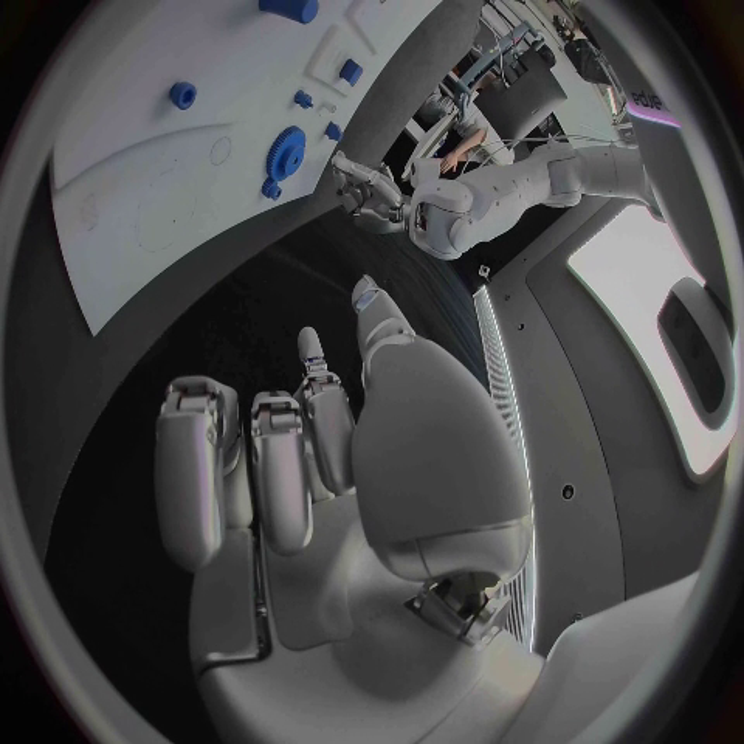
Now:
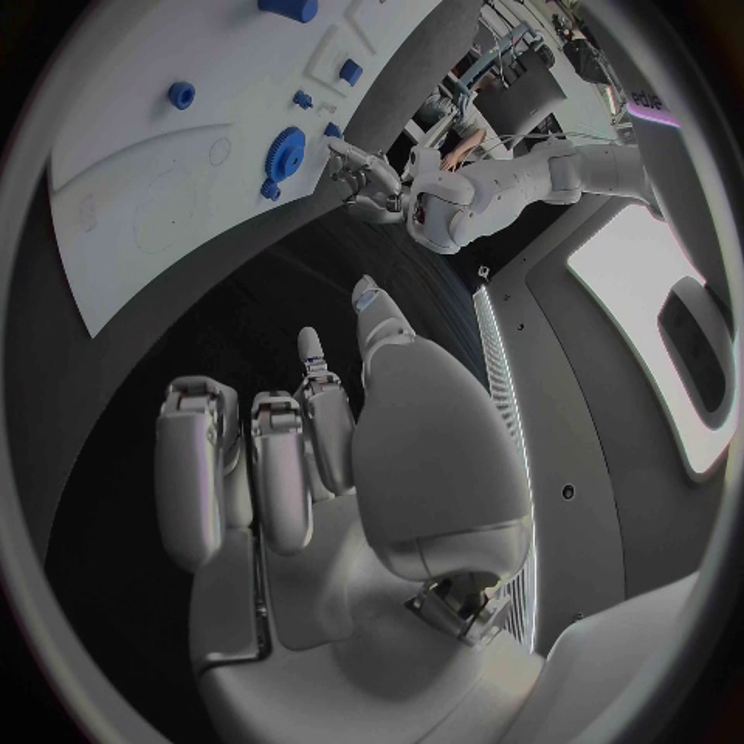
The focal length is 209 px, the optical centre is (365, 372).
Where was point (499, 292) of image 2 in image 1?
[500, 292]
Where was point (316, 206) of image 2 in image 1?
[317, 206]
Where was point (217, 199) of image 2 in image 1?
[218, 198]
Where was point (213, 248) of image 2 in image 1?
[213, 247]
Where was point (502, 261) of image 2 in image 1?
[503, 260]
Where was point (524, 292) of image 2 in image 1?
[524, 292]
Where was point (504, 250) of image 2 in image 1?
[504, 251]
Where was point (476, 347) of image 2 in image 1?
[476, 347]
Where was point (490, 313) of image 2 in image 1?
[490, 312]
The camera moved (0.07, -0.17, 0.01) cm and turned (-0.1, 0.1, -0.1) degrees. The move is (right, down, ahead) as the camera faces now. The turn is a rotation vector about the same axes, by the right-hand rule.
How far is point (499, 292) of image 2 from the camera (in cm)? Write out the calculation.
Match in image 1: (500, 292)
Lens distortion: too large to triangulate
Estimated depth ≈ 249.4 cm
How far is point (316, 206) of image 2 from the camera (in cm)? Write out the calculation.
Match in image 1: (317, 206)
Lens distortion: too large to triangulate
Estimated depth ≈ 44.0 cm
